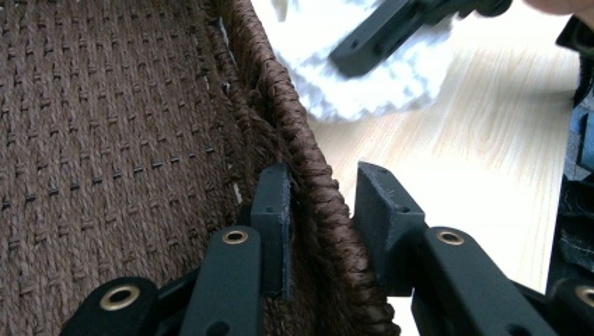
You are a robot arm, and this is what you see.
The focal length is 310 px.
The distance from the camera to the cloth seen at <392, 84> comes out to 6.0in.
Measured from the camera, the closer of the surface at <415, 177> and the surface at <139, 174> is the surface at <139, 174>.
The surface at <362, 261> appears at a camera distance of 3.2in.
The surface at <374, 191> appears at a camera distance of 3.2in.
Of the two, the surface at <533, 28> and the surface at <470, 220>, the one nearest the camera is the surface at <470, 220>.
